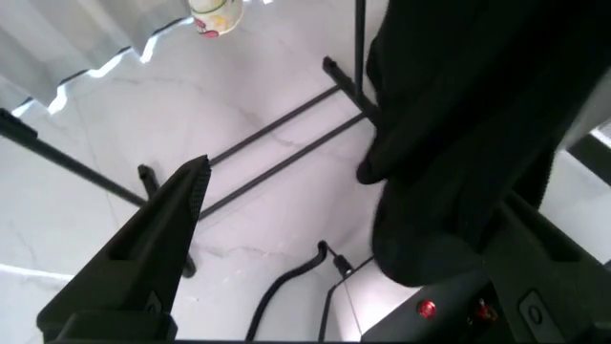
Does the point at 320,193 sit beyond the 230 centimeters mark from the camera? No.
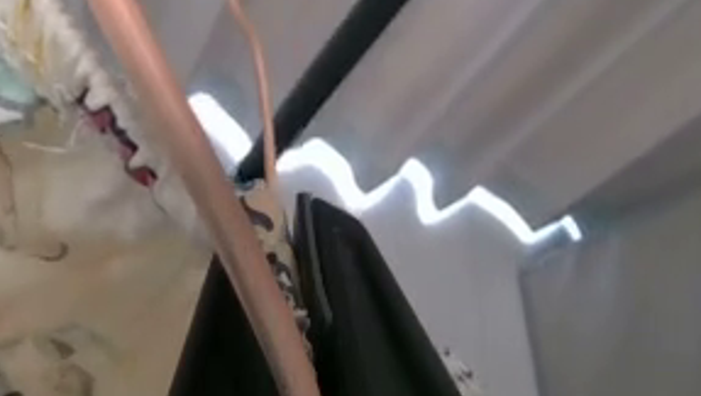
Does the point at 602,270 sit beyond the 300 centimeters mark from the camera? No.
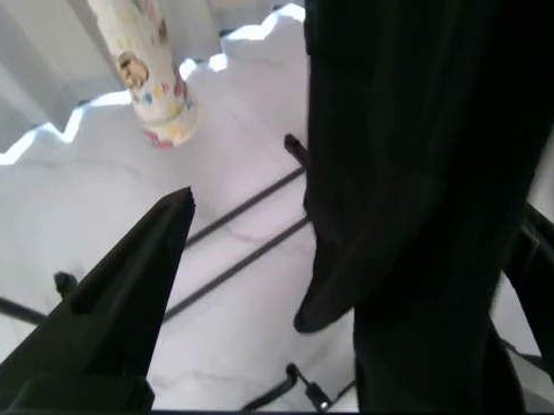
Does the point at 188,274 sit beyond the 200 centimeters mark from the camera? No.
